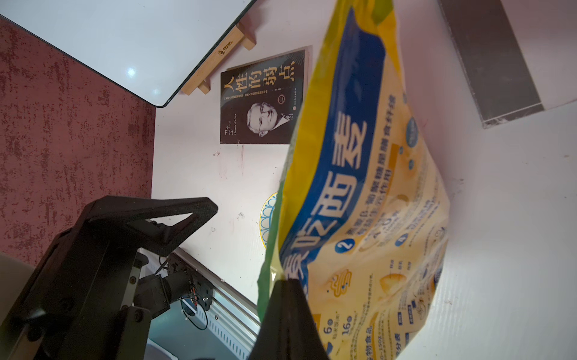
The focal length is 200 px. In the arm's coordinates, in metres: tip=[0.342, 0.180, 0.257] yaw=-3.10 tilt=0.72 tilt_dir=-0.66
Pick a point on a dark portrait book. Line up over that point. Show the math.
Dark portrait book: at (262, 99)
Where the gripper would land: (378, 210)
Error right in the image ≈ -0.203 m
Error up in the image ≈ 0.181 m
Image right, in the arm's axes = (cos(yaw), sin(yaw)) = (cos(-3.10), sin(-3.10)) = (-0.999, -0.042)
Image up, in the arm's axes = (-sin(yaw), cos(yaw)) = (0.042, -0.999)
Move = error right × image right + error up × image up = -0.203 × (-0.999, -0.042) + 0.181 × (0.042, -0.999) = (0.210, -0.172) m
New position = tip + move = (0.342, 0.180) + (0.210, -0.172) = (0.552, 0.008) m
Length of the move = √(0.210² + (-0.172)²) = 0.271 m
Lined up to begin with (within 0.02 m)? 0.271 ≥ 0.02, so no
